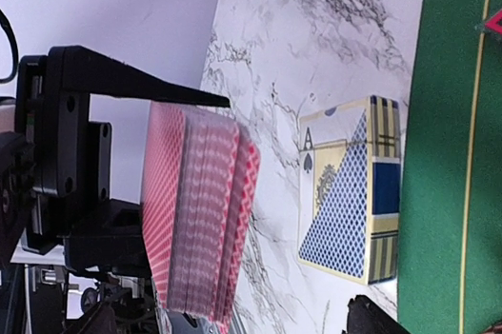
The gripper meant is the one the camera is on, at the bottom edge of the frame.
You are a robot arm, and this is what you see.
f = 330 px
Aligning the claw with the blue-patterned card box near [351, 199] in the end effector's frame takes 6 centimeters right and 0 centimeters up.
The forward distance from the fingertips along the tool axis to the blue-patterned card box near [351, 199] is 6 centimeters.
